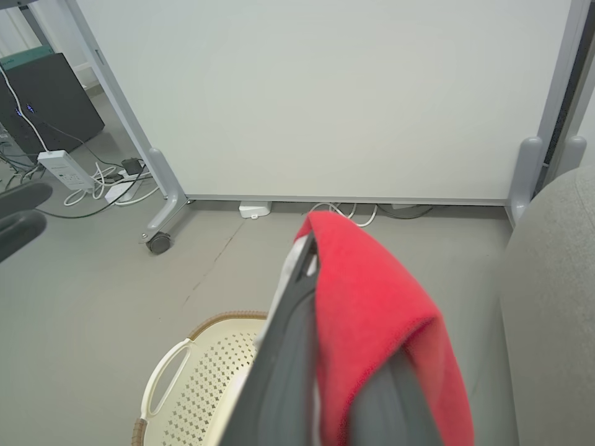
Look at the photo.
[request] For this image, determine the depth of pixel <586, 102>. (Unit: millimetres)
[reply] 483 millimetres
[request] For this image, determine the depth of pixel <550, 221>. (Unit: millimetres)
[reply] 313 millimetres
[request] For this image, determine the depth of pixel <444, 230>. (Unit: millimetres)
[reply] 744 millimetres
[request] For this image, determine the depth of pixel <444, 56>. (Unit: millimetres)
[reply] 518 millimetres
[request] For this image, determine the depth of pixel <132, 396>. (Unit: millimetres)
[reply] 613 millimetres
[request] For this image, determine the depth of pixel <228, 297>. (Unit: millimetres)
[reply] 746 millimetres
